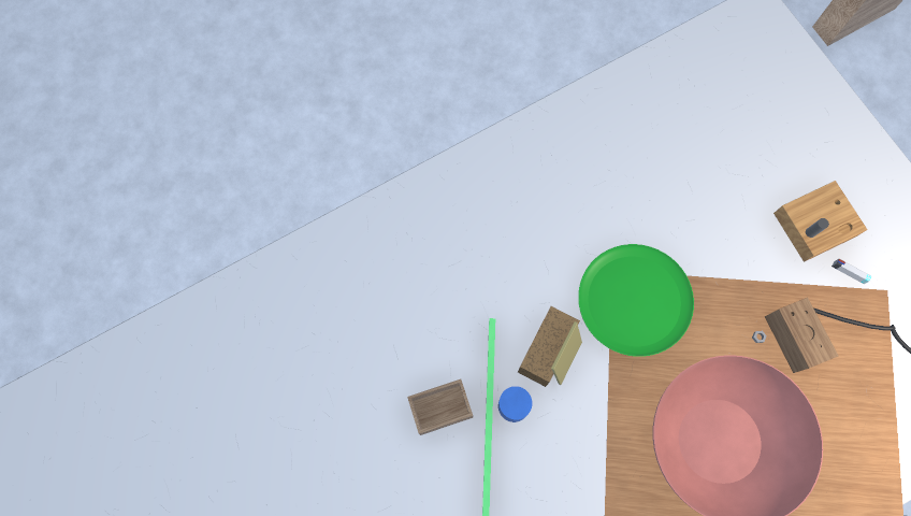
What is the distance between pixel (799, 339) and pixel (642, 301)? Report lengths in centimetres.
22 cm
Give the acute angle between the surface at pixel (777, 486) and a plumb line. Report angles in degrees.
40 degrees
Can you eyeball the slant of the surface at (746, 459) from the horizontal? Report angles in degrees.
0 degrees
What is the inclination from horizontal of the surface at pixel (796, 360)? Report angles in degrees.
90 degrees
